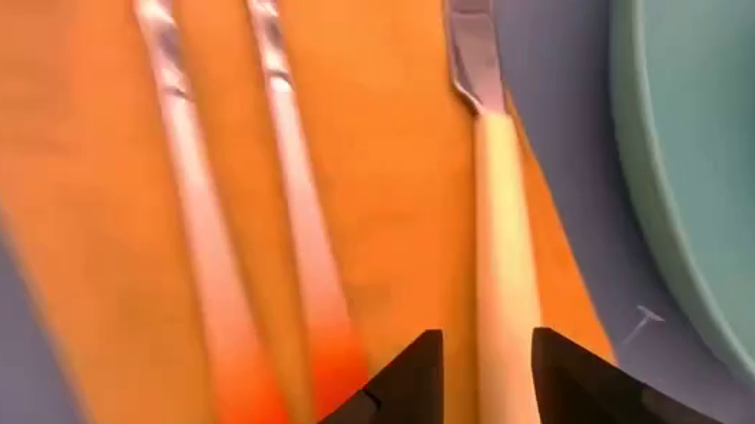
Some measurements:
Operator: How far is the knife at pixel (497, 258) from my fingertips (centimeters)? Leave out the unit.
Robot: 2.3
